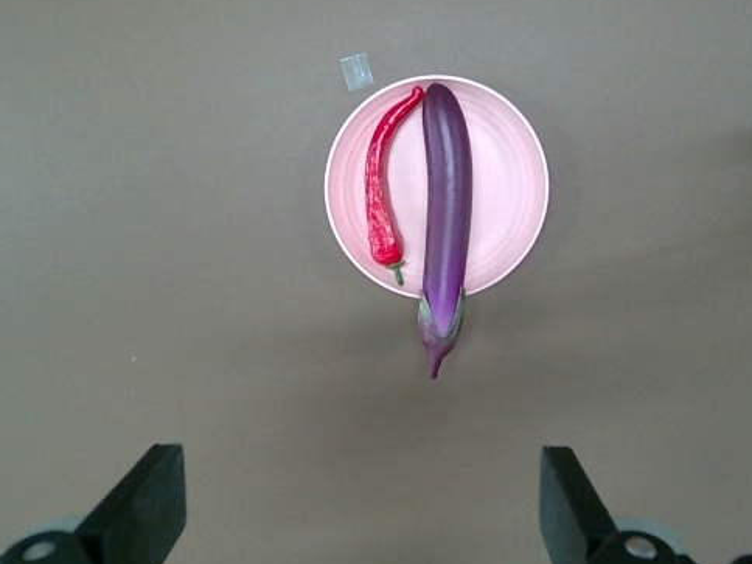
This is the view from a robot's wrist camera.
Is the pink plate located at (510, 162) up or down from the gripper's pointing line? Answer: To aim directly at the pink plate located at (510, 162), the end effector must shift, in its own frame, up.
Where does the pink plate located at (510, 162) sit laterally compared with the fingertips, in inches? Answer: Around 4.2 inches to the right.
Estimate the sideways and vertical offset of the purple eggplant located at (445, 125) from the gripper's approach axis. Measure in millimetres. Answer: You'd move 46 millimetres to the right and 122 millimetres up.
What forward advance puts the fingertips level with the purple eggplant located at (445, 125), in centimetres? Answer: 35.8 centimetres ahead.
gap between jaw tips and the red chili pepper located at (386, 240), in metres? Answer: Distance is 0.374 metres.
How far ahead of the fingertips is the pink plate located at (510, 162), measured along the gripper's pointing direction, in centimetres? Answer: Around 38.8 centimetres forward.
